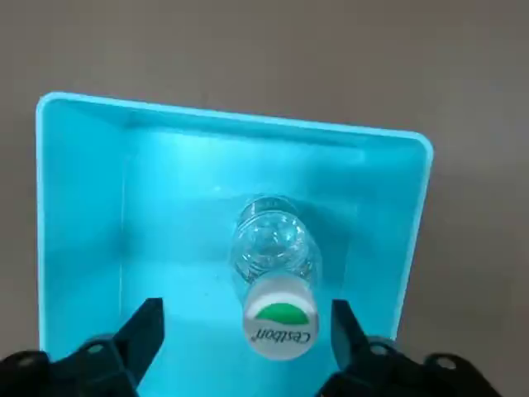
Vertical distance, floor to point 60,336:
8.7 centimetres.
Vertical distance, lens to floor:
29.7 centimetres.
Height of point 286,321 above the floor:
18.1 centimetres.
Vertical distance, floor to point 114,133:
1.9 centimetres.
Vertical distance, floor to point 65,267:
8.0 centimetres.
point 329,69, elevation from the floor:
0.0 centimetres.
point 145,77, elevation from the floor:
0.0 centimetres.
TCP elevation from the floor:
15.3 centimetres.
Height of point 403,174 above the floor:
7.8 centimetres.
